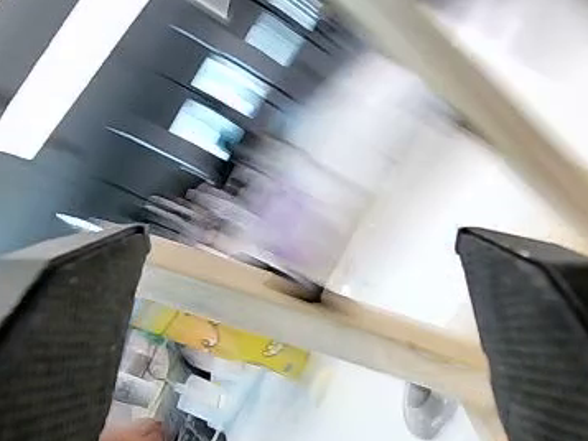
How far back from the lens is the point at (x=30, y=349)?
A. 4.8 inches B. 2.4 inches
B
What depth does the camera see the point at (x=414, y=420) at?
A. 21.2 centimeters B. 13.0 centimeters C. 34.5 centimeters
C
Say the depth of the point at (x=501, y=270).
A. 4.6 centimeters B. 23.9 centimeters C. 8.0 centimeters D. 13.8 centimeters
C
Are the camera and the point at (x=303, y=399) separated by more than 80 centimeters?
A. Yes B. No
B
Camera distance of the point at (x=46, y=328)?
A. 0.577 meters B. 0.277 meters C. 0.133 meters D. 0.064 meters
D
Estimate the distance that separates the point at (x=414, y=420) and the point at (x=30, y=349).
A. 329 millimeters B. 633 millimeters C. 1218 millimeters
A
